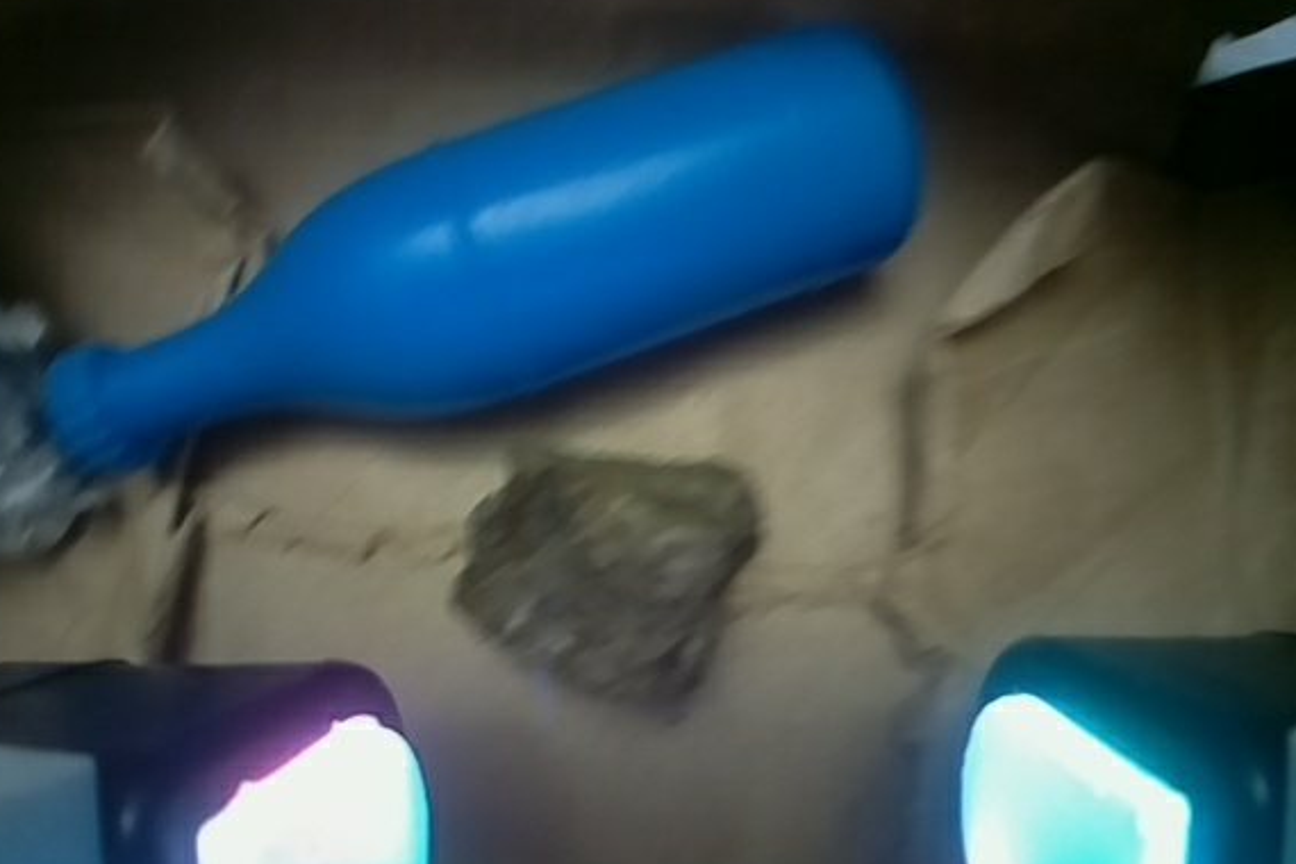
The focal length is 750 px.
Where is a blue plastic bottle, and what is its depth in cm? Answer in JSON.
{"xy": [574, 235], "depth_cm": 8.7}
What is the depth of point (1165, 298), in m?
0.109
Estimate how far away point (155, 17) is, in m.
0.106
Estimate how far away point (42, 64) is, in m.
0.107
